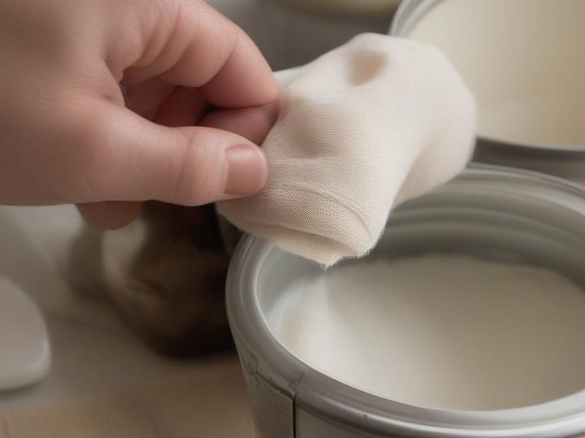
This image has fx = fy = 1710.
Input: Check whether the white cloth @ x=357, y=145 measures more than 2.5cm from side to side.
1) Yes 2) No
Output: 1
